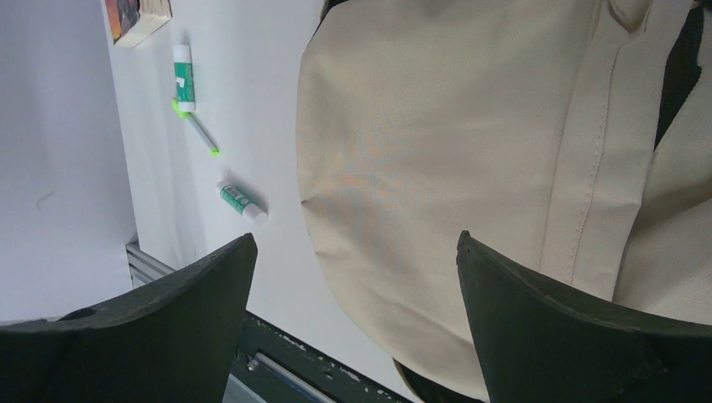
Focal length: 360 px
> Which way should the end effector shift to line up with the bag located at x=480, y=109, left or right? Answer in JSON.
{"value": "right"}
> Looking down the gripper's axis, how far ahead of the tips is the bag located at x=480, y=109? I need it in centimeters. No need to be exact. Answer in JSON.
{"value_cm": 9}
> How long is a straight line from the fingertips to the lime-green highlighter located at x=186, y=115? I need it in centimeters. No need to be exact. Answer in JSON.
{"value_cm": 42}
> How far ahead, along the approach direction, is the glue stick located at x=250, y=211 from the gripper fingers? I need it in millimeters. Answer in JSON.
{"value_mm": 166}
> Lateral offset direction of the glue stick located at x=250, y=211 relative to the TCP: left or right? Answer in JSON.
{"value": "left"}
